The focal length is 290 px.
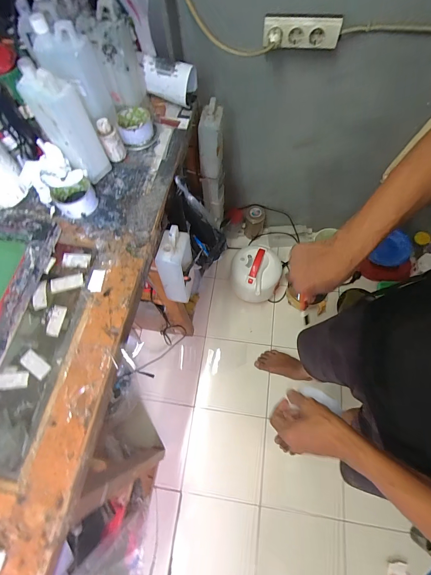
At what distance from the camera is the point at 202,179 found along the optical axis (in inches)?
38.66

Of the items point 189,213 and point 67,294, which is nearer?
point 67,294

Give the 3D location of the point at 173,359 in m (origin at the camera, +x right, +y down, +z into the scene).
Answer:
(-0.183, 0.315, 1.277)

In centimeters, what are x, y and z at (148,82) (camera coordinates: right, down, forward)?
(-16.1, -49.3, 70.1)

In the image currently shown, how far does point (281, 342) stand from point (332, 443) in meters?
0.908

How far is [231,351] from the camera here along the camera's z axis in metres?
1.303

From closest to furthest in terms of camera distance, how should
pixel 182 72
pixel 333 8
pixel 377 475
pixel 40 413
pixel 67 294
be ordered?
pixel 377 475, pixel 40 413, pixel 67 294, pixel 182 72, pixel 333 8

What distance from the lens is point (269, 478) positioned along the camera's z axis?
1.109 metres

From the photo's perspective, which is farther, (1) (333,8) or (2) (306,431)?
(1) (333,8)

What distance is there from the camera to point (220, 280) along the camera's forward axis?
1422 millimetres

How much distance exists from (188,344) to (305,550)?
0.834m

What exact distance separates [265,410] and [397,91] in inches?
46.12

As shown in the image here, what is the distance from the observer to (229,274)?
146.5 centimetres

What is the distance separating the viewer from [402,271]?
4.400 ft

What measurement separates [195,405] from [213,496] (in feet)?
1.062

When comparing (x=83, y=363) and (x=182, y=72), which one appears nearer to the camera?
(x=83, y=363)

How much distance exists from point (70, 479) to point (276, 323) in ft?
3.393

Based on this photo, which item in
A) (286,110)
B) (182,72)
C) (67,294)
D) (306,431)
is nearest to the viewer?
(306,431)

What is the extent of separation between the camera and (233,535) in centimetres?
103.1

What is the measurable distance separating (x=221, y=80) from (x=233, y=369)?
3.451 ft

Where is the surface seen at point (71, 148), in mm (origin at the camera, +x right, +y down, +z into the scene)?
(-285, -275, 575)

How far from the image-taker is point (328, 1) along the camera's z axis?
1.041m

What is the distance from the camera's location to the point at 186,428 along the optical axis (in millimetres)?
1179
